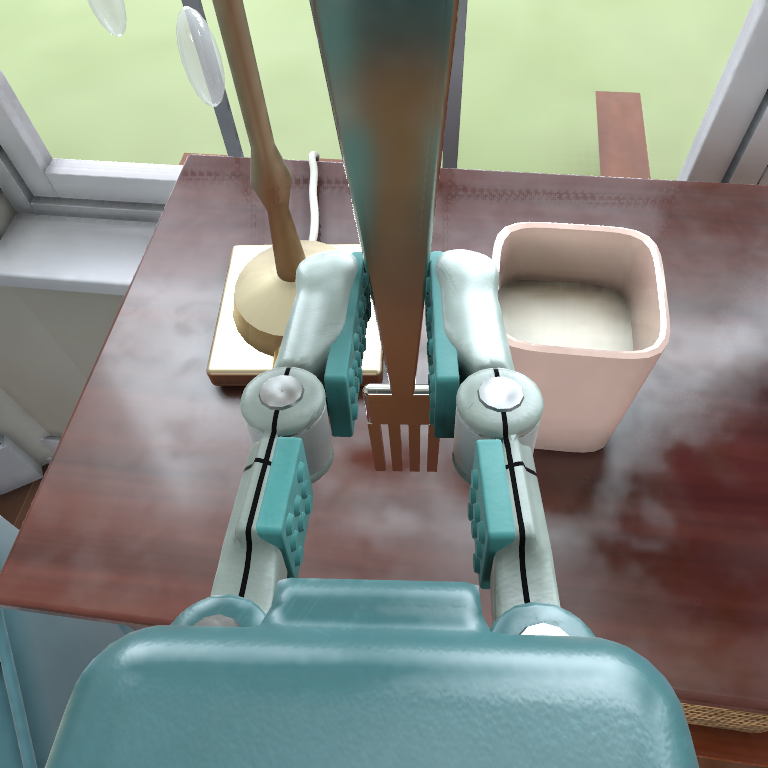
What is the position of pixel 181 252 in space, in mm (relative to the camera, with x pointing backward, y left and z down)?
(-476, 150, -98)

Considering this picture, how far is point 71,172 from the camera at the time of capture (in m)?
0.778

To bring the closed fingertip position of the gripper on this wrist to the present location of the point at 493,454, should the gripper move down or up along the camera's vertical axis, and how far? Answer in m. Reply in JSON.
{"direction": "down", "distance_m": 0.022}

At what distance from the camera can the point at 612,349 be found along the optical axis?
34.2 cm

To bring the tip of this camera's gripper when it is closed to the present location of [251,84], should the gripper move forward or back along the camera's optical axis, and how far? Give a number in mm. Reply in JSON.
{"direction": "forward", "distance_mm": 166}

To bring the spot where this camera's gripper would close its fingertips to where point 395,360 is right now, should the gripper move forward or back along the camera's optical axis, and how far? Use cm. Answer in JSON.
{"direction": "forward", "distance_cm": 3.1}

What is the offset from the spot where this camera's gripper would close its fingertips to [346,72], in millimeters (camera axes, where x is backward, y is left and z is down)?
(37, 7, -28)

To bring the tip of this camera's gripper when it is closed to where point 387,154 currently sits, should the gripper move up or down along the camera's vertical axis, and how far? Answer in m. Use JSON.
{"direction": "up", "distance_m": 0.022}

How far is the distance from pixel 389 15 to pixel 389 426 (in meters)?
0.127

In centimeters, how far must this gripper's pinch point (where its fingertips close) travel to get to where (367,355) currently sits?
27.8

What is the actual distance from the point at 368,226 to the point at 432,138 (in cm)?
2.1

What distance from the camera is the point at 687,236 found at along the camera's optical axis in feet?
1.516

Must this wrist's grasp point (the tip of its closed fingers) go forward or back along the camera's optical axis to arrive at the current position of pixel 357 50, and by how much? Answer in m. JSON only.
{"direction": "back", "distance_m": 0.040}

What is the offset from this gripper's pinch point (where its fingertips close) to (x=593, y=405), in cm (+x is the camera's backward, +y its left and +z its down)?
(-20.8, -10.5, 2.3)

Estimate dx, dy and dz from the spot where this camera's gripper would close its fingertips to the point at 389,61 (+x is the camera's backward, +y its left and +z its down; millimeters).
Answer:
(39, 2, -29)

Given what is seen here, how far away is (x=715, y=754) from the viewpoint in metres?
0.822

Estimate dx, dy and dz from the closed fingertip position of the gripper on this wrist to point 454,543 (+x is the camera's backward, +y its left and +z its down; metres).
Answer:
(-0.231, -0.036, 0.099)

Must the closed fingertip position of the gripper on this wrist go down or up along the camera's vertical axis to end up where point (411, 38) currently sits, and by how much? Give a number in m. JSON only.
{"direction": "up", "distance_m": 0.030}

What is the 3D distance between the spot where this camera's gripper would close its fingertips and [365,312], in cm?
0.8
